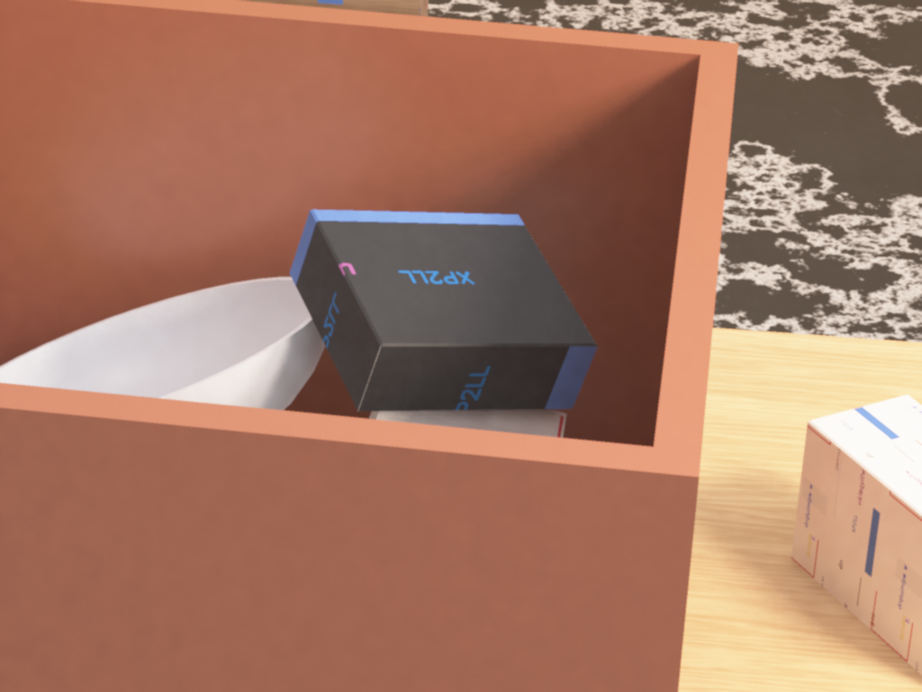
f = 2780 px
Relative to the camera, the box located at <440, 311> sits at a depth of 0.94 metres.
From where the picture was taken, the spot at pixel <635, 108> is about 1.02 metres away.
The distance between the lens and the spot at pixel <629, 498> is 0.77 metres.
